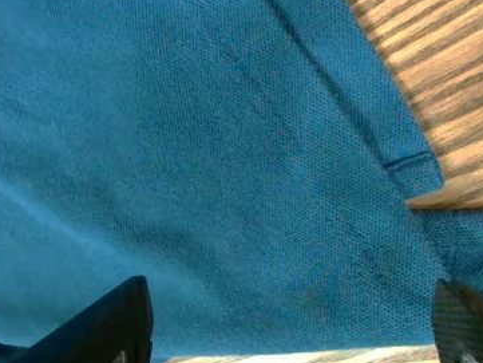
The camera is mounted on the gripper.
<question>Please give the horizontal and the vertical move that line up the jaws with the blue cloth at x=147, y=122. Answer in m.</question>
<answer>left: 0.052 m; up: 0.016 m</answer>
